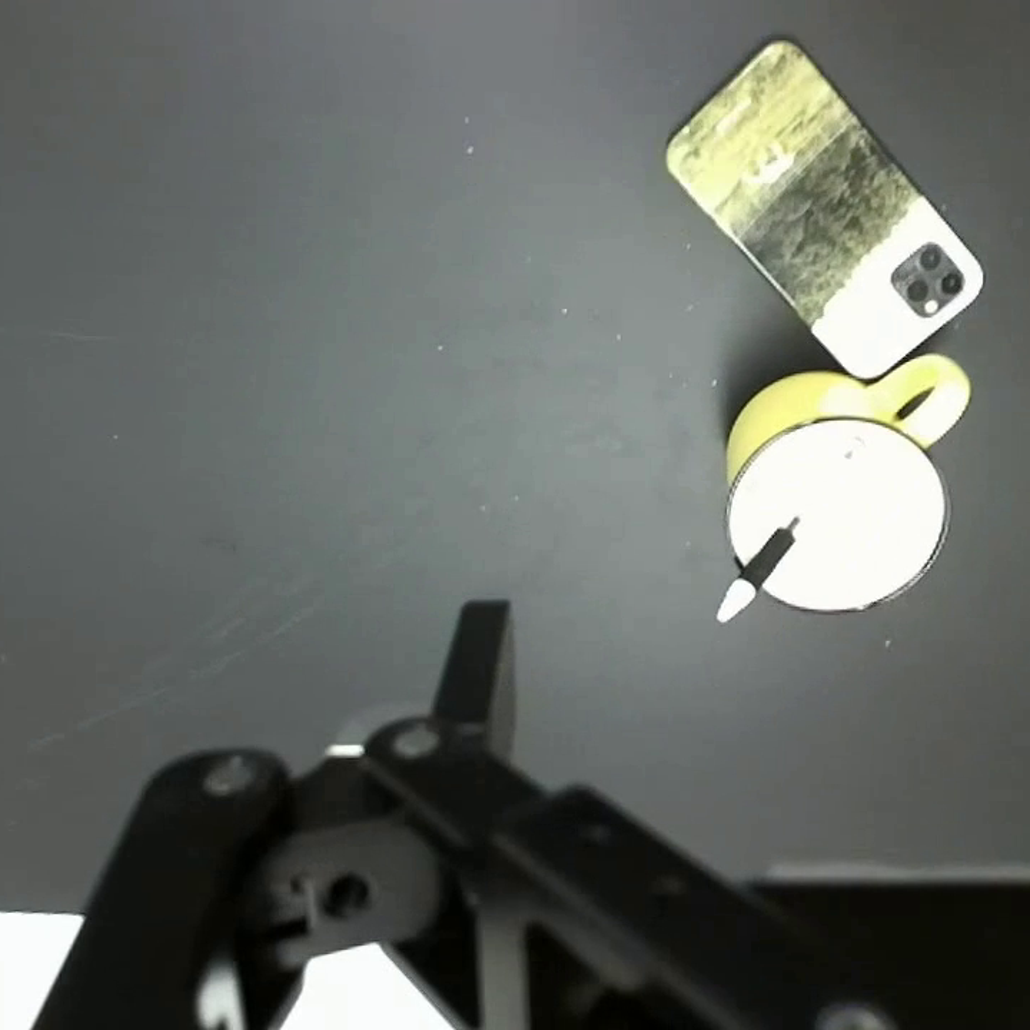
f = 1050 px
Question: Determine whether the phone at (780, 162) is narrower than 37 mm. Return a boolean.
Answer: False

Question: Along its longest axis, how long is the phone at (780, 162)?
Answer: 14.9 cm or so.

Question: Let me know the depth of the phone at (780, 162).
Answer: It's roughly 46.9 cm from the lens.

